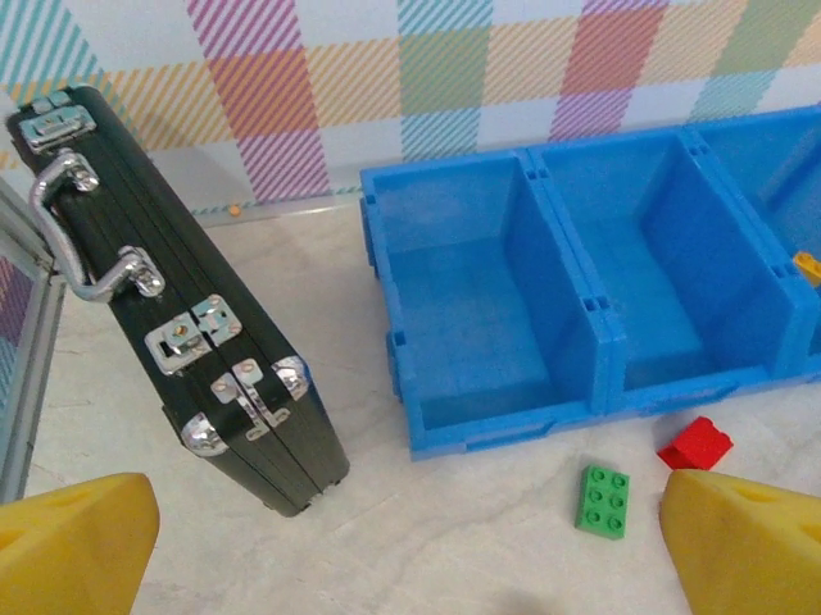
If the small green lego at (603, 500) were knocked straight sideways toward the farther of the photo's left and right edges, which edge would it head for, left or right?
left
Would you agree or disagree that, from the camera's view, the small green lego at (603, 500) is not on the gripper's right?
disagree
